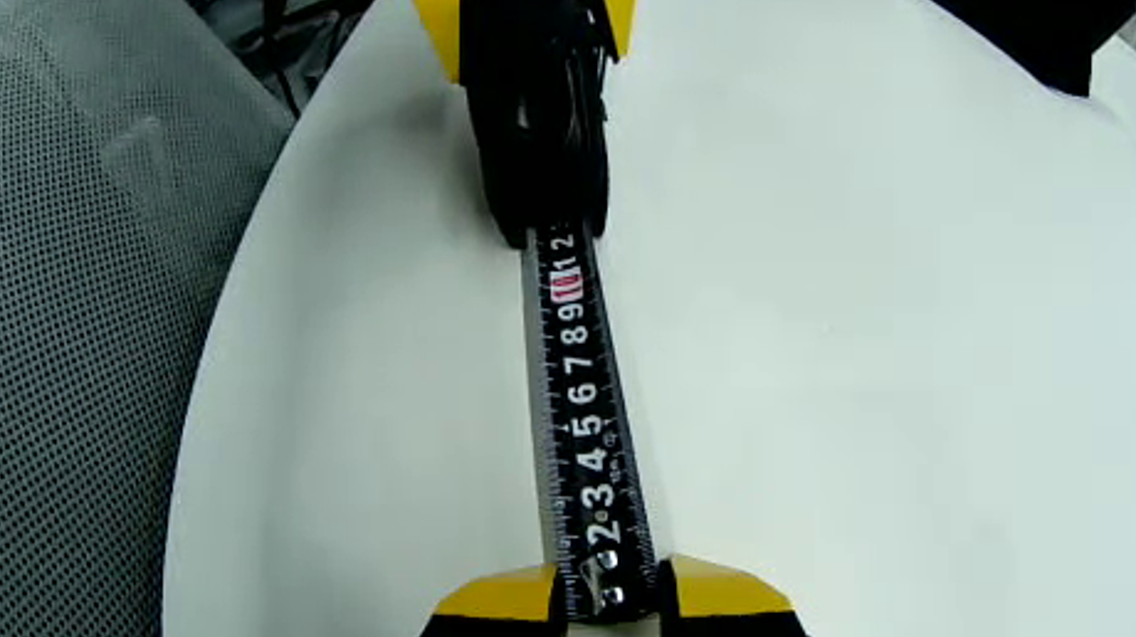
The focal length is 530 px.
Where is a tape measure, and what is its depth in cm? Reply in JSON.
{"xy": [591, 497], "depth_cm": 12.9}
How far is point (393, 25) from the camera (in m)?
0.357
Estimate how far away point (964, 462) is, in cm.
13.2
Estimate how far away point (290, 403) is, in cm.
15.9
